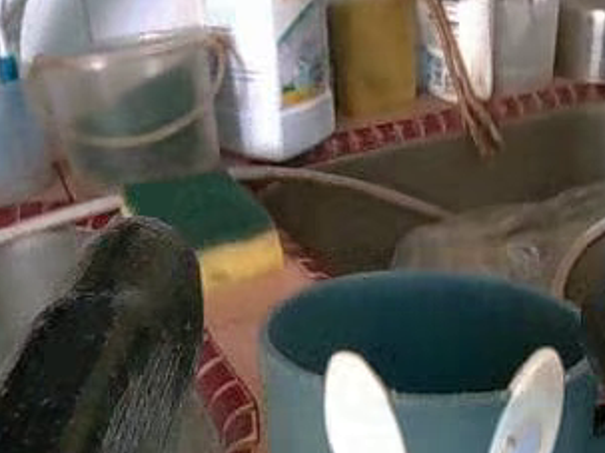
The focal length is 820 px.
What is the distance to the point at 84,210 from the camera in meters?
0.514

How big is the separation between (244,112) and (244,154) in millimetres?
32

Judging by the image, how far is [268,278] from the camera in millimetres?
427

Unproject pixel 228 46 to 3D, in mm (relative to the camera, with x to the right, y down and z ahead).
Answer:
(-50, -123, 548)

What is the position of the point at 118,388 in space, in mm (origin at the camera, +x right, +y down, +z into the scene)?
(-16, 14, 71)

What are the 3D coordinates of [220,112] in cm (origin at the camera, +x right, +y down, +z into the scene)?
(-5.8, -8.1, 57.1)

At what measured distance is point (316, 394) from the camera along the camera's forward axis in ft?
0.595

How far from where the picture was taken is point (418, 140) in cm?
63.0

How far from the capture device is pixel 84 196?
0.531 m

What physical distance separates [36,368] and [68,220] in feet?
1.511

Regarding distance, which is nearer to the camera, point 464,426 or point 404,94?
point 464,426

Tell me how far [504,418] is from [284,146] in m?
0.412

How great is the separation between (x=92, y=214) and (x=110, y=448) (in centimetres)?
46.7

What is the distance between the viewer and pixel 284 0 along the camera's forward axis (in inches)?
20.90

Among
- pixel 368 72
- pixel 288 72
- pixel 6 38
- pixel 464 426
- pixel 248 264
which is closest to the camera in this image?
pixel 464 426

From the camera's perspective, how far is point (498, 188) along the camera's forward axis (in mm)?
675

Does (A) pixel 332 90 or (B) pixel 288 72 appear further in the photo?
(A) pixel 332 90

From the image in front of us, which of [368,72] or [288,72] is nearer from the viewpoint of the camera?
[288,72]

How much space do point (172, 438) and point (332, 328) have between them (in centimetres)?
14.0

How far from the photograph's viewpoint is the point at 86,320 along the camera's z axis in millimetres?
77

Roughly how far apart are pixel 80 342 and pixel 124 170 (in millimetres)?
438

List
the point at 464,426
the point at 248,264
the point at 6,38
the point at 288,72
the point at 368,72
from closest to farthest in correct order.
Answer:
the point at 464,426 < the point at 248,264 < the point at 6,38 < the point at 288,72 < the point at 368,72

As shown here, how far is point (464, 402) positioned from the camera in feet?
0.555
